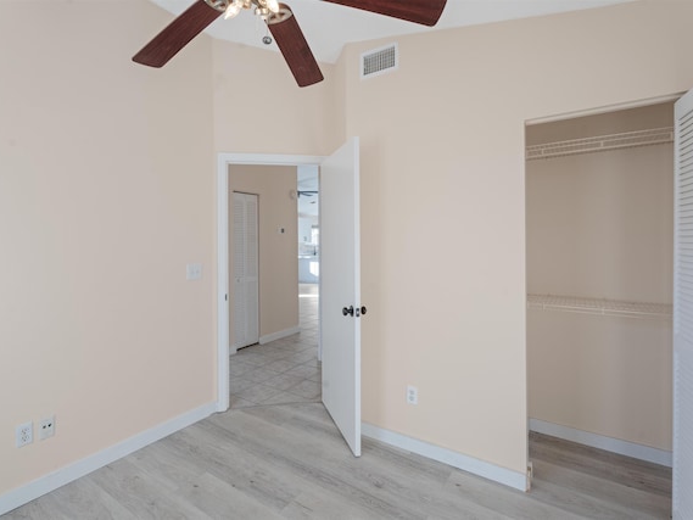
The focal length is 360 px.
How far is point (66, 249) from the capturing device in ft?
6.72

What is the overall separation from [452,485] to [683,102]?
7.17ft

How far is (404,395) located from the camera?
2435 mm

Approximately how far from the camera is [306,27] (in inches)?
94.2

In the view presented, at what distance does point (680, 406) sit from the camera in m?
1.65

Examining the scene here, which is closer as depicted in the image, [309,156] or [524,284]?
[524,284]

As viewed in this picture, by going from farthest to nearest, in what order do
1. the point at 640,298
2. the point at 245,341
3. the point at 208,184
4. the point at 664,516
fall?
1. the point at 245,341
2. the point at 208,184
3. the point at 640,298
4. the point at 664,516

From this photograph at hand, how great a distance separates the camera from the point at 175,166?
262cm

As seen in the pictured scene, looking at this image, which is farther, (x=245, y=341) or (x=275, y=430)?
(x=245, y=341)

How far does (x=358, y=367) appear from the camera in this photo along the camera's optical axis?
2.26 meters

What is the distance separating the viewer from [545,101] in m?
1.96

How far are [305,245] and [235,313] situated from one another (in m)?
9.73

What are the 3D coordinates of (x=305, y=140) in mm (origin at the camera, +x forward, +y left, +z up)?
(2926, 334, 959)

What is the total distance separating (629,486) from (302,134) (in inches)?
122

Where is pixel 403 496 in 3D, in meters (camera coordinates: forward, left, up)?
(1.97, -0.31, -1.27)

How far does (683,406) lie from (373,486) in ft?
5.03

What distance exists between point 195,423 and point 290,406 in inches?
29.1

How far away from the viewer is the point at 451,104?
2211 millimetres

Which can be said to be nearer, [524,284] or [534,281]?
[524,284]

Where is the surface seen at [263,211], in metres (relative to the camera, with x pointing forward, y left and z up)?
(4.97, 1.13, 0.67)

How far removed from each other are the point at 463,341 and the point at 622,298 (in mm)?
1085

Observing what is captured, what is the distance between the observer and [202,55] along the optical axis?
8.94 feet

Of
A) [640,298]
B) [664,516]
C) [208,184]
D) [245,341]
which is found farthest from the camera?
[245,341]
